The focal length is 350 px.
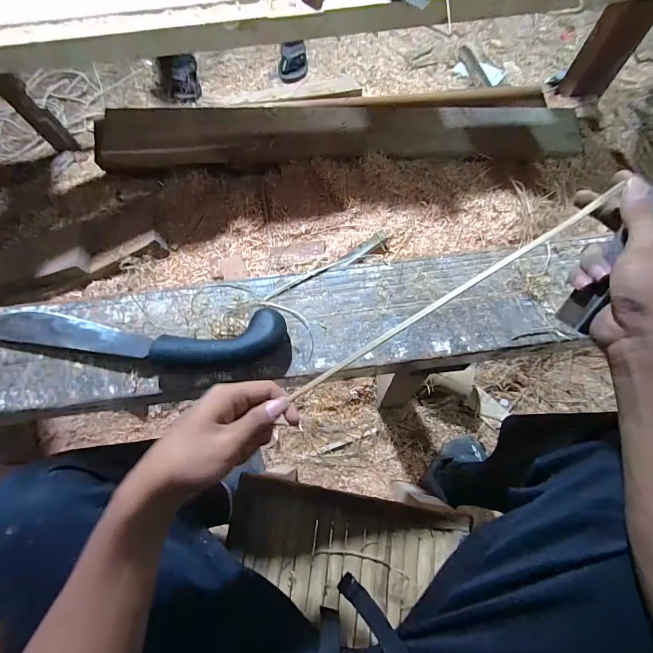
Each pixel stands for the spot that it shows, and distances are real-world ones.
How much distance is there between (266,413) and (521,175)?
989 millimetres

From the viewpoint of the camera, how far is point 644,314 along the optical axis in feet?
0.82

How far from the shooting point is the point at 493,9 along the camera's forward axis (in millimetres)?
657

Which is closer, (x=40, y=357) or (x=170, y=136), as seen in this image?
(x=40, y=357)

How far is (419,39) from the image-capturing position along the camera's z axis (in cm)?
146.4

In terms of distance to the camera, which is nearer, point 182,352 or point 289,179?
point 182,352

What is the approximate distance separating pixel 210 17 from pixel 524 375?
998mm

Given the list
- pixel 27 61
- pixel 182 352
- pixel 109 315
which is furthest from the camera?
pixel 27 61

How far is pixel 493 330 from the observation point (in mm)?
386

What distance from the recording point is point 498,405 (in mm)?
847

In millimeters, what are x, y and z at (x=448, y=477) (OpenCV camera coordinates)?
(242, 299, 693)

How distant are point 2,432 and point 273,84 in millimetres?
1422

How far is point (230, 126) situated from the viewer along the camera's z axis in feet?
3.24

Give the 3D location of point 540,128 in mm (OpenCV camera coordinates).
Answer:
(582, -540, 960)

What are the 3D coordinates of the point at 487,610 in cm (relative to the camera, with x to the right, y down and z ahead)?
(16.1, 28.5, 34.9)

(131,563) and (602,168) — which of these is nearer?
(131,563)

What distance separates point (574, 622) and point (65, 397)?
1.768 feet

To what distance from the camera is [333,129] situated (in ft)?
3.13

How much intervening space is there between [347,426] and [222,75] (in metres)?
1.47

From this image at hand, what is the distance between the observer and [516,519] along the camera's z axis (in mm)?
377

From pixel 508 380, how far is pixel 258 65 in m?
1.50

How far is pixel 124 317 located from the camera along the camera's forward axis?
1.345 feet

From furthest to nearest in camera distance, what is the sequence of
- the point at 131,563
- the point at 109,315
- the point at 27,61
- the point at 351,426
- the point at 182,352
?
the point at 27,61 → the point at 351,426 → the point at 109,315 → the point at 182,352 → the point at 131,563
